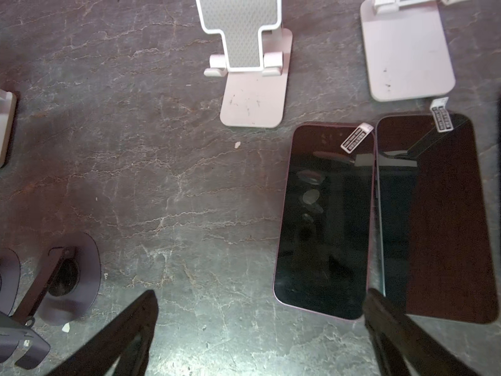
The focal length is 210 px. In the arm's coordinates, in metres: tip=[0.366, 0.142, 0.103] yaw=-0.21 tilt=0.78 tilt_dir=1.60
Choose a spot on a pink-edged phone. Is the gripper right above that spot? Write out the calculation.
Pink-edged phone: at (324, 221)
Where the gripper would land: (281, 281)
Offset right in the picture ≈ 0.037 m
Offset up in the picture ≈ 0.045 m
Picture right, in the arm's axes = (cos(yaw), sin(yaw)) = (cos(-0.21), sin(-0.21)) = (0.978, -0.208)
Picture up, in the arm's axes = (-sin(yaw), cos(yaw)) = (0.208, 0.978)
Move = offset right × picture right + offset up × picture up = 0.037 × (0.978, -0.208) + 0.045 × (0.208, 0.978) = (0.046, 0.036) m
Goal = tip + move = (0.366, 0.142) + (0.046, 0.036) = (0.412, 0.178) m
Length of the move = √(0.046² + 0.036²) = 0.058 m
Lined up (within 0.02 m)? 0.058 ≥ 0.02, so no
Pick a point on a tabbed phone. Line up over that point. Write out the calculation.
Tabbed phone: at (438, 221)
Where the gripper would land: (281, 281)
Offset right in the picture ≈ 0.120 m
Offset up in the picture ≈ 0.043 m
Picture right, in the arm's axes = (cos(yaw), sin(yaw)) = (cos(-0.21), sin(-0.21)) = (0.978, -0.208)
Picture up, in the arm's axes = (-sin(yaw), cos(yaw)) = (0.208, 0.978)
Move = offset right × picture right + offset up × picture up = 0.120 × (0.978, -0.208) + 0.043 × (0.208, 0.978) = (0.126, 0.017) m
Goal = tip + move = (0.366, 0.142) + (0.126, 0.017) = (0.492, 0.159) m
Length of the move = √(0.126² + 0.017²) = 0.127 m
Lined up to begin with (within 0.02 m)? 0.127 ≥ 0.02, so no
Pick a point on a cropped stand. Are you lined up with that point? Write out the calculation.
Cropped stand: at (405, 55)
Where the gripper would land: (281, 281)
Offset right in the picture ≈ 0.121 m
Offset up in the picture ≈ 0.184 m
Picture right, in the arm's axes = (cos(yaw), sin(yaw)) = (cos(-0.21), sin(-0.21)) = (0.978, -0.208)
Picture up, in the arm's axes = (-sin(yaw), cos(yaw)) = (0.208, 0.978)
Move = offset right × picture right + offset up × picture up = 0.121 × (0.978, -0.208) + 0.184 × (0.208, 0.978) = (0.157, 0.155) m
Goal = tip + move = (0.366, 0.142) + (0.157, 0.155) = (0.523, 0.297) m
Length of the move = √(0.157² + 0.155²) = 0.221 m
Lined up (within 0.02 m)? 0.221 ≥ 0.02, so no
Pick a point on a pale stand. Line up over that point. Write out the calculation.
Pale stand: at (253, 85)
Where the gripper would land: (281, 281)
Offset right in the picture ≈ -0.024 m
Offset up in the picture ≈ 0.179 m
Picture right, in the arm's axes = (cos(yaw), sin(yaw)) = (cos(-0.21), sin(-0.21)) = (0.978, -0.208)
Picture up, in the arm's axes = (-sin(yaw), cos(yaw)) = (0.208, 0.978)
Move = offset right × picture right + offset up × picture up = -0.024 × (0.978, -0.208) + 0.179 × (0.208, 0.978) = (0.014, 0.180) m
Goal = tip + move = (0.366, 0.142) + (0.014, 0.180) = (0.380, 0.322) m
Length of the move = √(0.014² + 0.180²) = 0.181 m
Lined up to begin with (within 0.02 m)? 0.181 ≥ 0.02, so no
